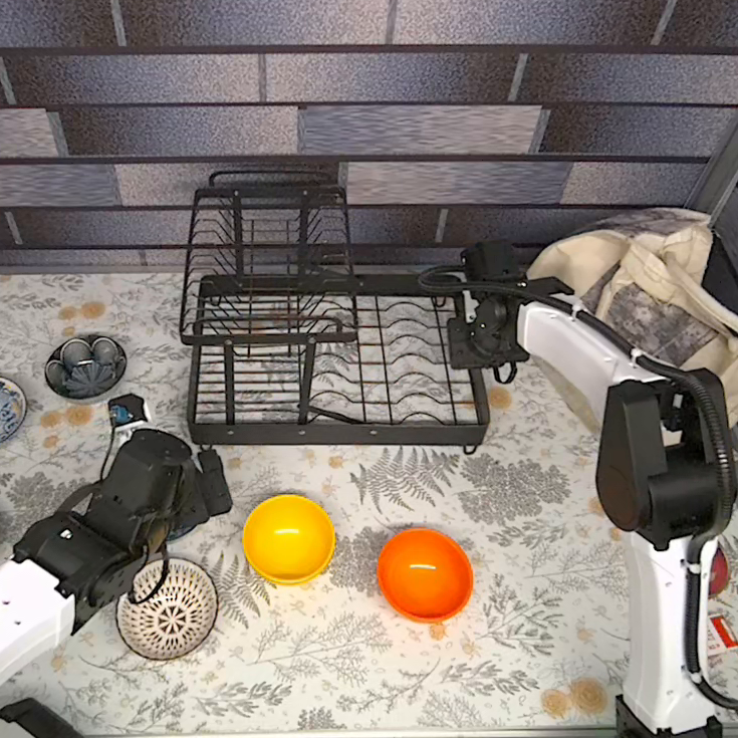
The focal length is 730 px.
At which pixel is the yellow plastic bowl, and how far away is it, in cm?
(287, 539), 89.9 cm
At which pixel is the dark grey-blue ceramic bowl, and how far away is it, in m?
(81, 365), 1.082 m
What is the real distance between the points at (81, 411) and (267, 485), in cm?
29.8
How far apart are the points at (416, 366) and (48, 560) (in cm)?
67.1
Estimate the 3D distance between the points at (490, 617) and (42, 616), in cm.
55.9
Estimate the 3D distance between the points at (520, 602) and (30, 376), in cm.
75.1
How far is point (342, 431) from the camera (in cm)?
96.3
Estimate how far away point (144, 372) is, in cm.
110.6
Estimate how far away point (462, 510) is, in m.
0.963
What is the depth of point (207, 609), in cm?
84.8
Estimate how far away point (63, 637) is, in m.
0.554
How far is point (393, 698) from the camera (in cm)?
81.5
